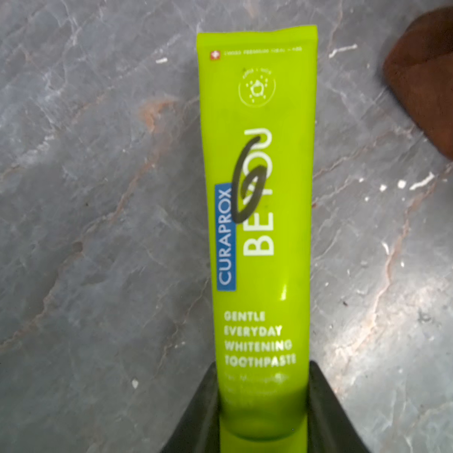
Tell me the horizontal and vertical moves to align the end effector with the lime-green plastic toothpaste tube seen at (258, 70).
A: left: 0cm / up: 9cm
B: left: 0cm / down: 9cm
A
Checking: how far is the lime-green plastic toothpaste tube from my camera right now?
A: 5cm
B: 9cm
B
